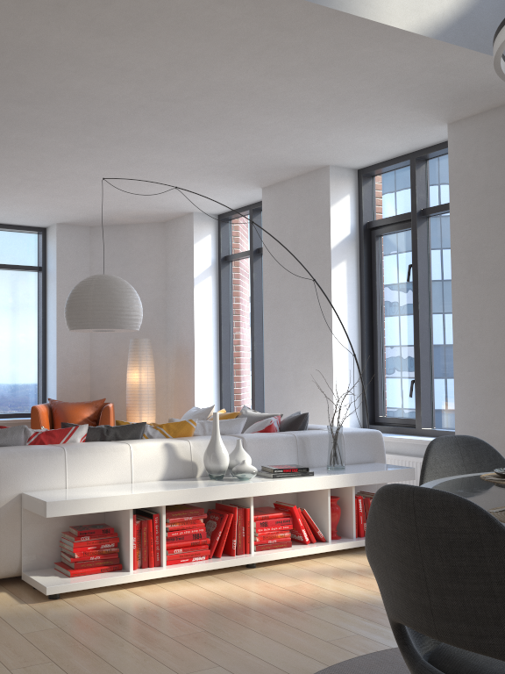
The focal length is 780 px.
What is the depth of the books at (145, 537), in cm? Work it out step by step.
Opposite edges: (143, 513), (148, 567)
Actual span ≈ 29.8 cm
Span in the image = sqrt((148 - 143)^2 + (567 - 513)^2) = 54 px
Depth = focal length * actual span / span in the image = 780 * 29.8 / 54 = 430.4 cm
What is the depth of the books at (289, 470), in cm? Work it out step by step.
Opposite edges: (260, 471), (309, 470)
Actual span ≈ 30.2 cm
Span in the image = sqrt((309 - 260)^2 + (471 - 470)^2) = 49 px
Depth = focal length * actual span / span in the image = 780 * 30.2 / 49 = 480.7 cm
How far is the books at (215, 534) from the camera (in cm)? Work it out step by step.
Opposite edges: (220, 510), (211, 558)
Actual span ≈ 28.3 cm
Span in the image = sqrt((220 - 211)^2 + (558 - 510)^2) = 49 px
Depth = focal length * actual span / span in the image = 780 * 28.3 / 49 = 450.5 cm
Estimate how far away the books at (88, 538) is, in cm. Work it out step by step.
Opposite edges: (63, 537), (119, 538)
Actual span ≈ 30.5 cm
Span in the image = sqrt((119 - 63)^2 + (538 - 537)^2) = 56 px
Depth = focal length * actual span / span in the image = 780 * 30.5 / 56 = 424.8 cm
